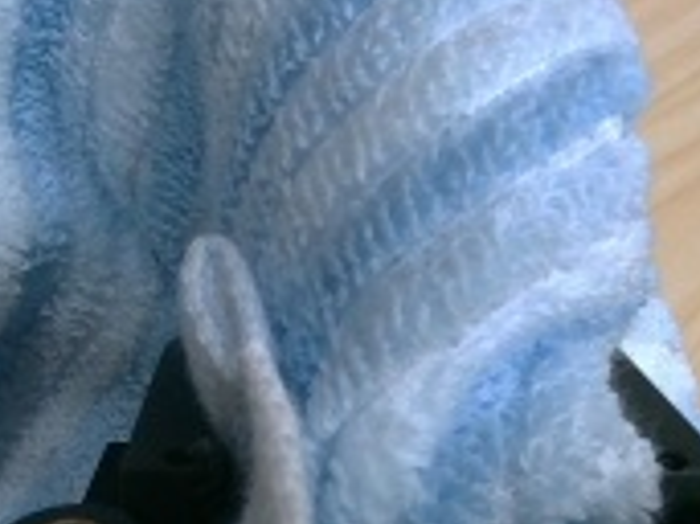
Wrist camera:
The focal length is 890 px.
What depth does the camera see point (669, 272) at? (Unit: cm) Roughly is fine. Its depth is about 21 cm.
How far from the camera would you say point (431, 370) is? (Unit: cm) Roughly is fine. Point (431, 370) sits about 7 cm away.
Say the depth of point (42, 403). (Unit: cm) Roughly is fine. The depth is 13 cm.
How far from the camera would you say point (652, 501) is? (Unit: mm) It's 72 mm away.
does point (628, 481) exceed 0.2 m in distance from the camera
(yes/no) No
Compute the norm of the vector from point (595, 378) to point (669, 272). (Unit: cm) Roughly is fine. I'd say 15 cm.
